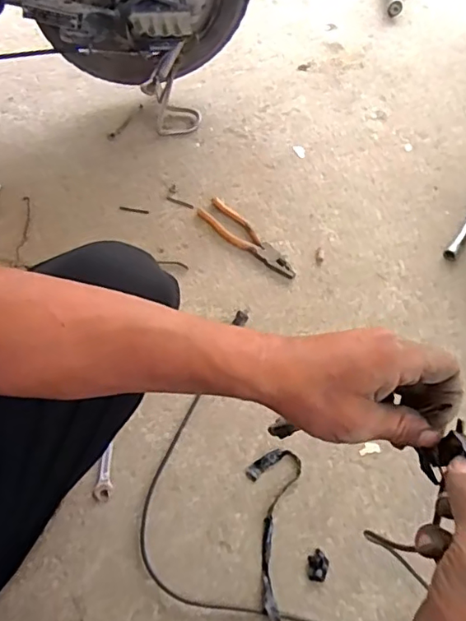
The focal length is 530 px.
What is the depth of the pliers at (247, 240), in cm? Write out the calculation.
Opposite edges: (209, 204), (295, 278)
True span across the view ≈ 18.5 cm
Apparent span = sqrt((295 - 209)^2 + (278 - 204)^2) = 113 px
Distance from the camera = focal length * true span / apparent span = 530 * 18.5 / 113 = 86.8 cm
